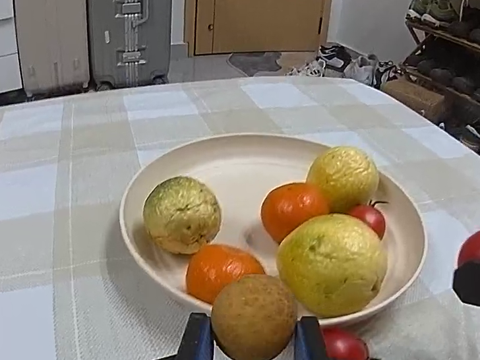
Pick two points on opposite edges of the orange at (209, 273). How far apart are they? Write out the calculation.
Actual span ≈ 4.0 cm
Endpoints: (186, 286), (248, 252)
Span in pixels = √((248 - 186)² + (286 - 252)²) = 71 px
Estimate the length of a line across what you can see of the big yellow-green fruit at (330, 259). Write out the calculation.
Actual span ≈ 6.0 cm
Endpoints: (302, 224), (367, 304)
Span in pixels = √((367 - 302)² + (304 - 224)²) = 103 px
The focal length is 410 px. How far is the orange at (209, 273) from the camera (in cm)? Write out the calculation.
Depth = focal length × actual span / span in pixels = 410 × 4.0 / 71 = 23.1 cm
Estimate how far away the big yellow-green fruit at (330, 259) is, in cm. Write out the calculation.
Depth = focal length × actual span / span in pixels = 410 × 6.0 / 103 = 23.9 cm
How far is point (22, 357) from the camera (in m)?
0.21
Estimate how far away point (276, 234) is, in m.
0.29
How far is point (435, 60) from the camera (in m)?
1.82
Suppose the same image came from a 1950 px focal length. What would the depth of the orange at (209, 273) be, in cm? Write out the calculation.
Depth = focal length × actual span / span in pixels = 1950 × 4.0 / 71 = 109.9 cm
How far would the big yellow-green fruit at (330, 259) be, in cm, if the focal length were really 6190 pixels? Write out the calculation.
Depth = focal length × actual span / span in pixels = 6190 × 6.0 / 103 = 360.6 cm
